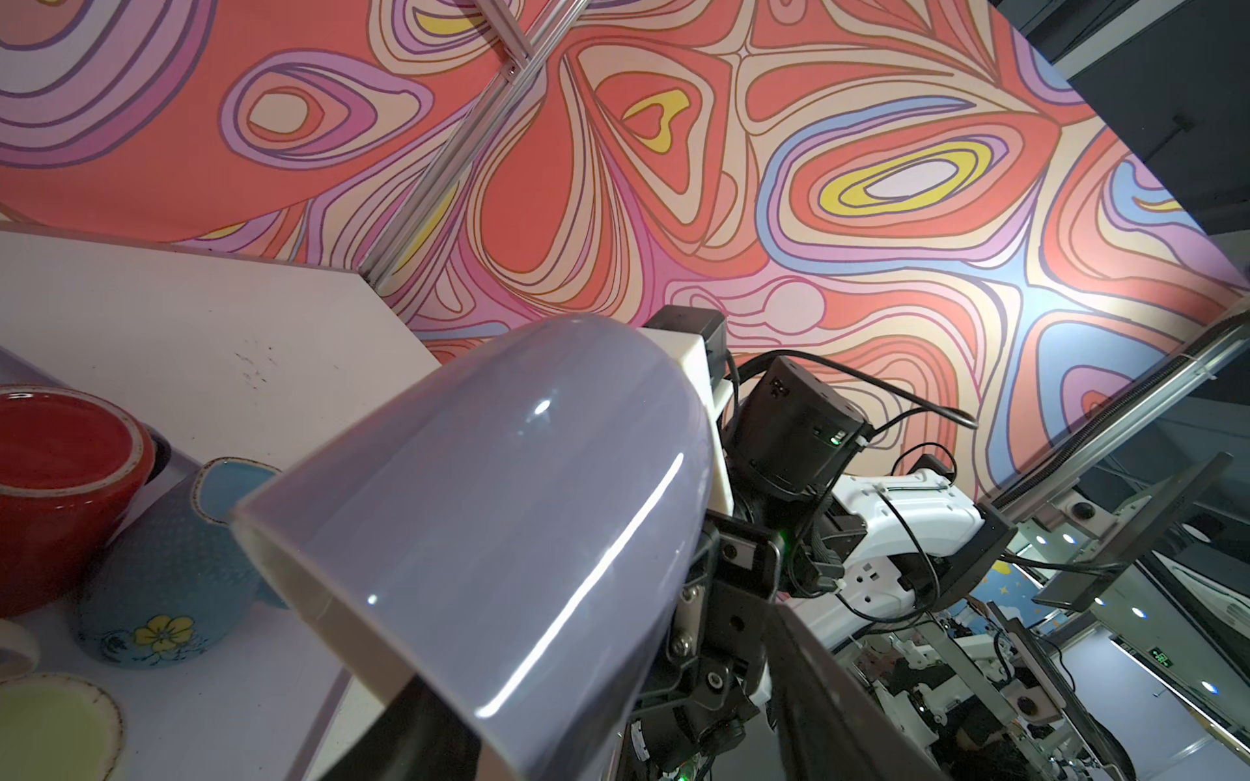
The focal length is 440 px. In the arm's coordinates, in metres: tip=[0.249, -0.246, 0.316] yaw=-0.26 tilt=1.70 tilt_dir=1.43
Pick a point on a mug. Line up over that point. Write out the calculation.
Mug: at (171, 587)
Spot straight below the gripper: below the picture
Offset right in the picture ≈ -0.116 m
Offset up in the picture ≈ 0.129 m
Picture right, in the arm's axes = (cos(yaw), sin(yaw)) = (cos(-0.26), sin(-0.26)) = (0.966, -0.257)
Picture up, in the arm's axes = (-sin(yaw), cos(yaw)) = (0.257, 0.966)
Move = offset right × picture right + offset up × picture up = -0.116 × (0.966, -0.257) + 0.129 × (0.257, 0.966) = (-0.079, 0.154) m
Goal = tip + move = (0.249, -0.246) + (-0.079, 0.154) = (0.170, -0.092) m
Length of the move = √((-0.079)² + 0.154²) = 0.173 m
Already lined up (within 0.02 m)? 0.173 ≥ 0.02, so no
